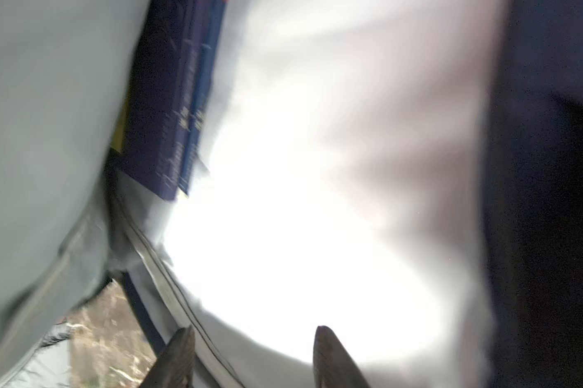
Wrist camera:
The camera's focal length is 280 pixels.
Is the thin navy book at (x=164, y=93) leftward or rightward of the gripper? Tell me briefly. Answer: For alignment with the thin navy book at (x=164, y=93), the direction of travel is left.
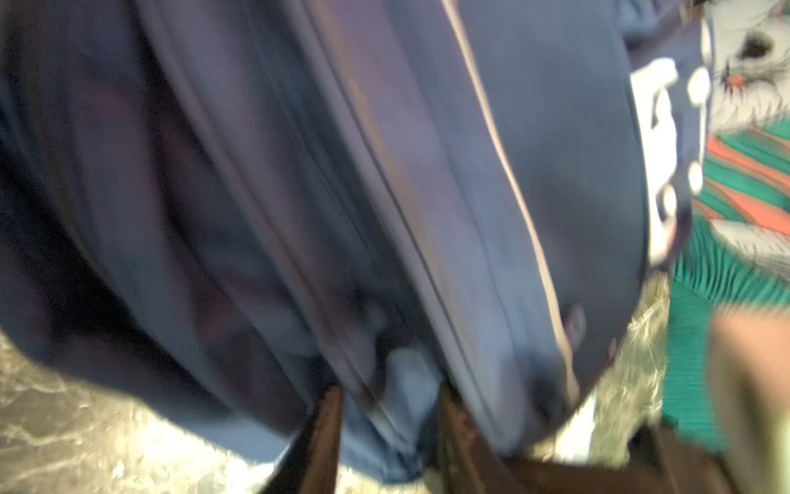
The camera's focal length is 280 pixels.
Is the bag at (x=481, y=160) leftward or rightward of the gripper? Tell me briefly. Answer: For alignment with the bag at (x=481, y=160), the direction of travel is right.
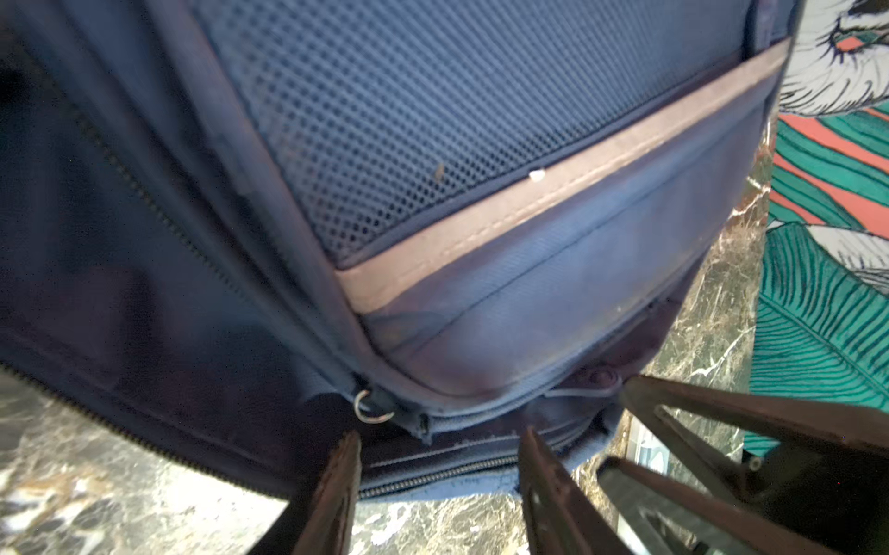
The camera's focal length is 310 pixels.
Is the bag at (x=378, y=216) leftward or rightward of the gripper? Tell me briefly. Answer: For alignment with the bag at (x=378, y=216), the direction of travel is left.
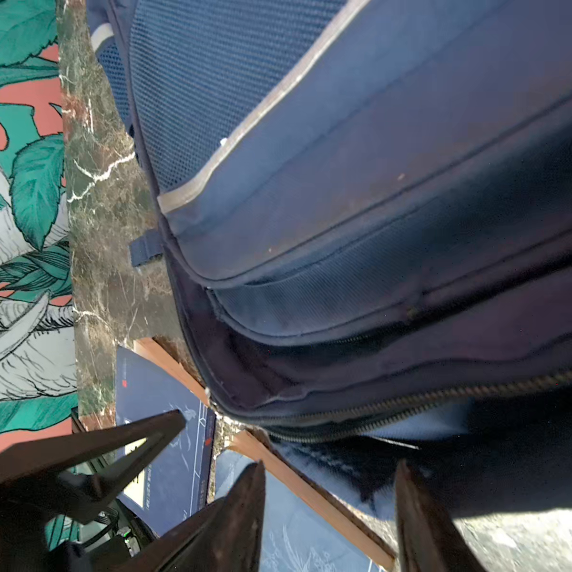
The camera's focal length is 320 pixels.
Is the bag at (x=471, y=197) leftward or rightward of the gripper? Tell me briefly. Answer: For alignment with the bag at (x=471, y=197), the direction of travel is right.
